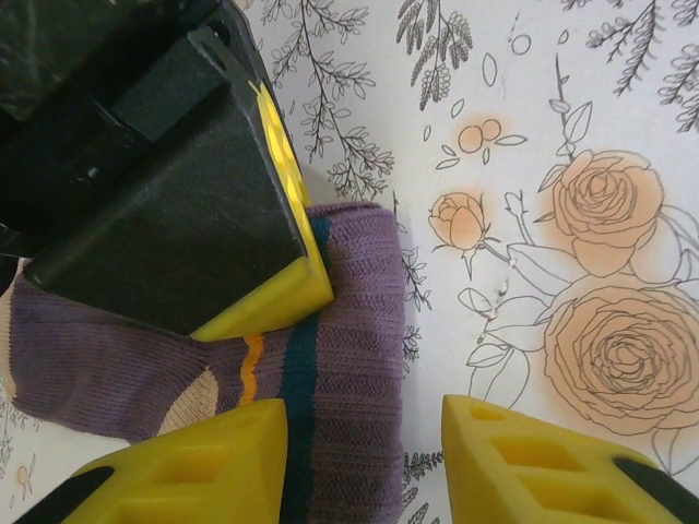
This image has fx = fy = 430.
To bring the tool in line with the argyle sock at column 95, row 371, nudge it left.
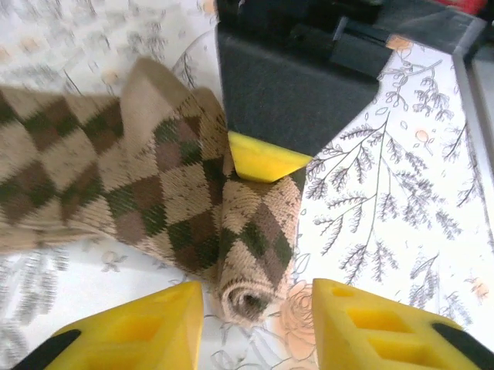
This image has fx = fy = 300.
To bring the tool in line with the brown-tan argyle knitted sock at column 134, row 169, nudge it left.
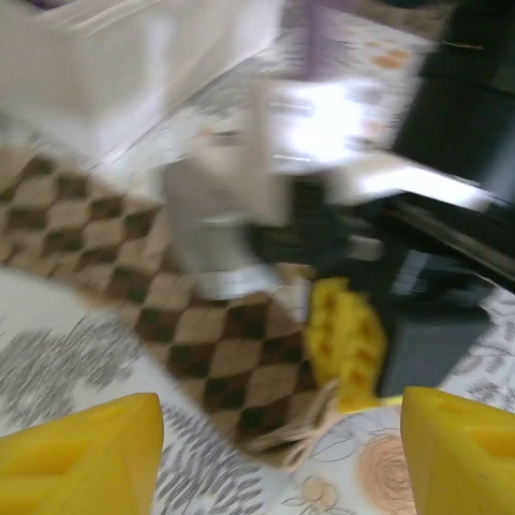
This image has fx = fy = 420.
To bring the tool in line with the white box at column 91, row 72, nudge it left.
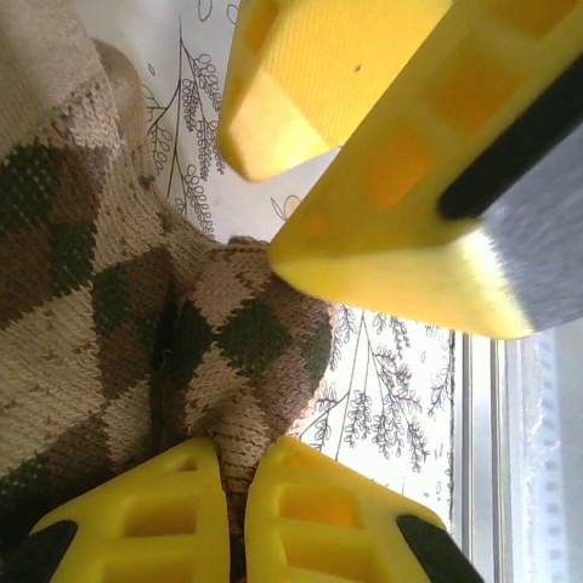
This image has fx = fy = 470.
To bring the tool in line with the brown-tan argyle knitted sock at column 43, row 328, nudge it left.
